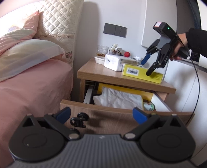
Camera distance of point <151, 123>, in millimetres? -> 72
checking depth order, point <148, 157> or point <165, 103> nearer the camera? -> point <148, 157>
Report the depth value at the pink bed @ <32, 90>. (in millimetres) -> 221
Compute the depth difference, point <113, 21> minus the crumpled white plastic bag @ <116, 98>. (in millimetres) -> 266
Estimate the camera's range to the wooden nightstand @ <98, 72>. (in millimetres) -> 324
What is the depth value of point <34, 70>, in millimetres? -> 279
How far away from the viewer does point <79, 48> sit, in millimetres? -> 690
